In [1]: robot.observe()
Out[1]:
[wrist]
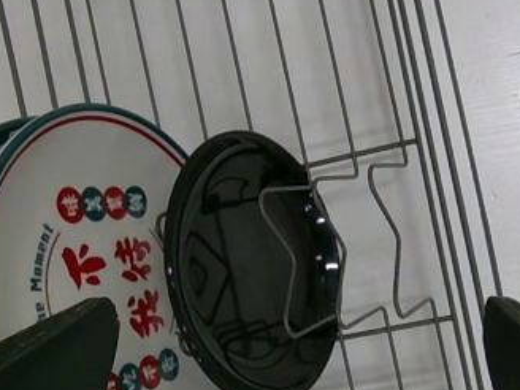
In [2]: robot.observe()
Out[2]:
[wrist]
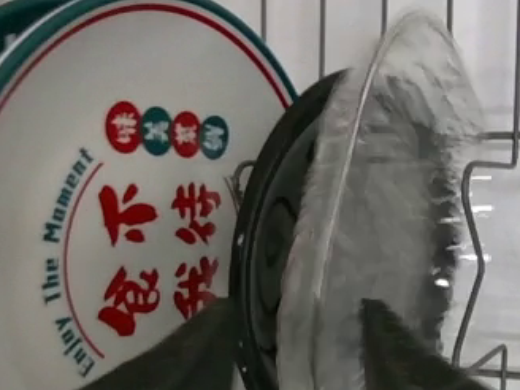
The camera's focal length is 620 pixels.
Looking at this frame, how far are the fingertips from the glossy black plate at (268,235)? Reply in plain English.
The gap from the gripper tips to the glossy black plate at (268,235) is around 52 millimeters.
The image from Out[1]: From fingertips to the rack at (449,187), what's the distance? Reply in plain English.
Distance from the claw tips to the rack at (449,187) is estimated at 265 millimeters.
